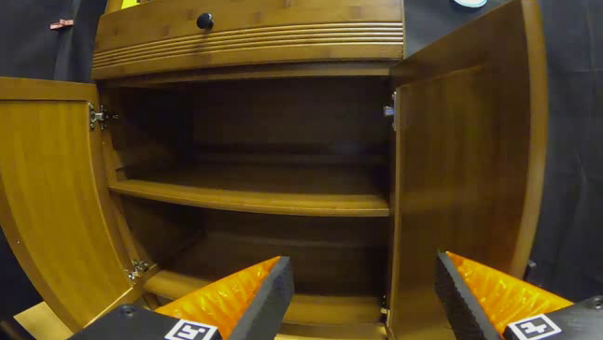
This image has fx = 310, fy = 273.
Is point column 332, row 139 in excess of 30 cm from the lens? Return a boolean. -> True
Can you tell how far point column 468, row 111 is from the camera? -> 15.2 cm
34 cm: is point column 417, row 135 farther than that from the camera? Return a boolean. -> False
Depth ordering question: point column 277, row 135 in front of point column 152, row 220 relative to the camera? Return a boolean. -> False
i need the depth for point column 441, row 137 -> 20.3 cm
What's the depth to point column 343, row 254? -> 74.6 cm
